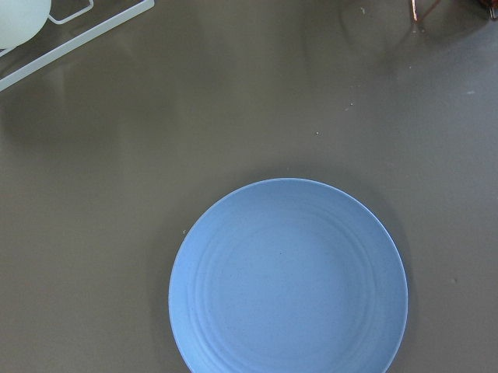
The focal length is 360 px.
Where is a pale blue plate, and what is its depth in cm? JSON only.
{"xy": [288, 277], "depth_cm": 36.6}
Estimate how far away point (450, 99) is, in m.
0.390
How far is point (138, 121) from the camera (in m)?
0.377
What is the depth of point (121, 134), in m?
0.375
